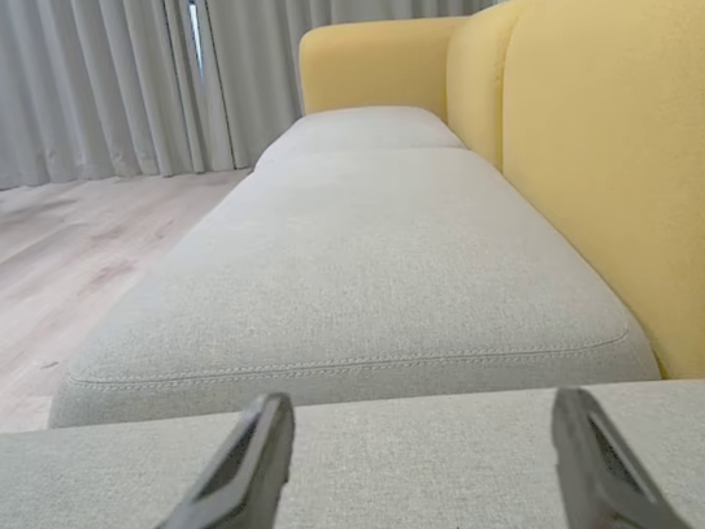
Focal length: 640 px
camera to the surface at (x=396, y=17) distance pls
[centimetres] The camera is 339.4 cm from the surface at (x=396, y=17).
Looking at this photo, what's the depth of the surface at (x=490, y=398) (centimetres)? The depth is 39.2 cm.
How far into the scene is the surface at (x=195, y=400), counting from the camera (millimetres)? 547 mm.
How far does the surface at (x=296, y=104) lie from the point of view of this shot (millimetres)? Maybe 3530 mm.
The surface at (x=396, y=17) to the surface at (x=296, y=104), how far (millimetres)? 663 mm or so.
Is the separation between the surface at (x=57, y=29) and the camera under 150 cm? no
